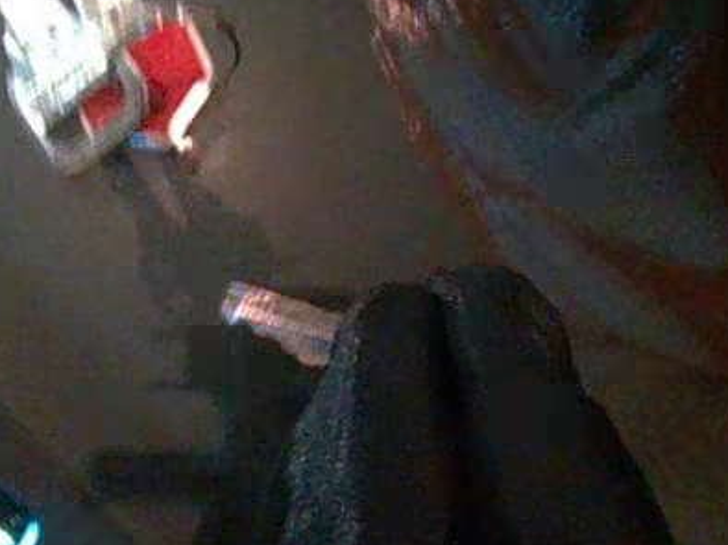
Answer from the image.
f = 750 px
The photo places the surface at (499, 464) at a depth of 6 cm.
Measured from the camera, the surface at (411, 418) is 7 cm away.
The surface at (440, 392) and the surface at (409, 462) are 1 cm apart.
